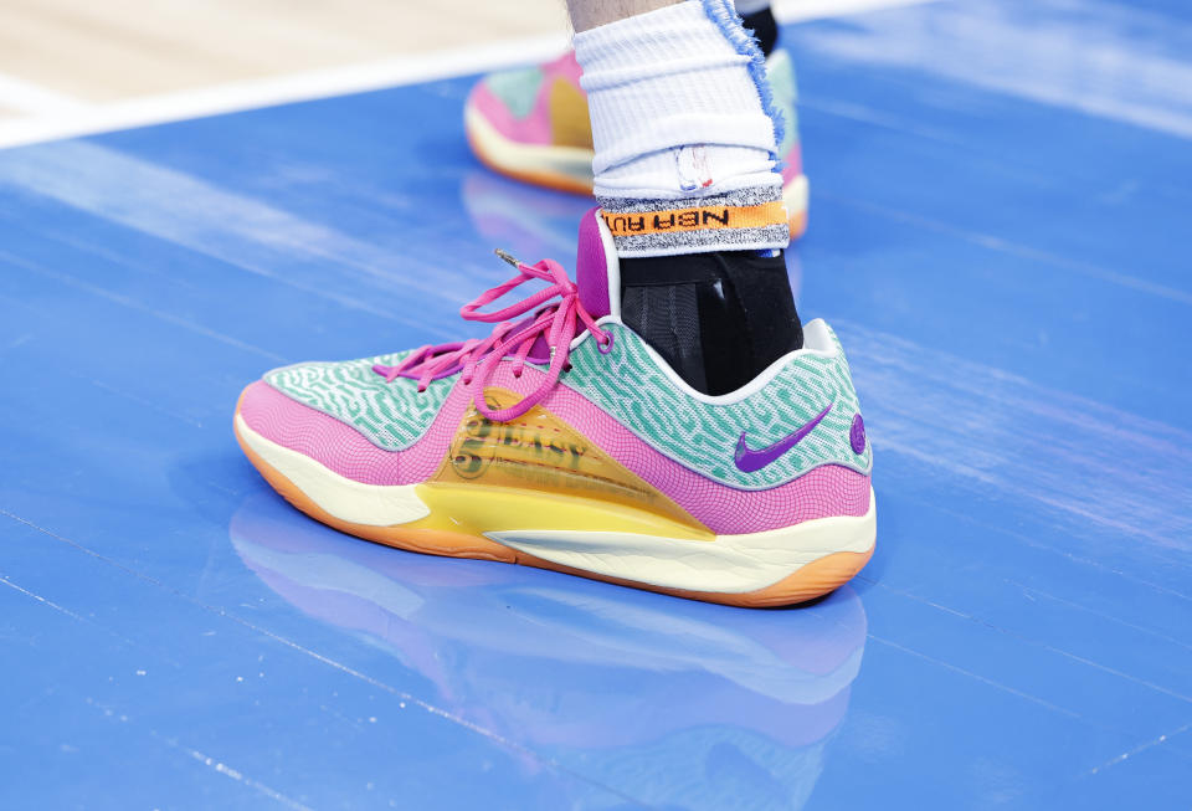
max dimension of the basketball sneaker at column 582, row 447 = 30.9 cm
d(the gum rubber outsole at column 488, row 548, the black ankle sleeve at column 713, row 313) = 16.7 cm
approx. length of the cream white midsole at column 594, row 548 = 30.7 cm
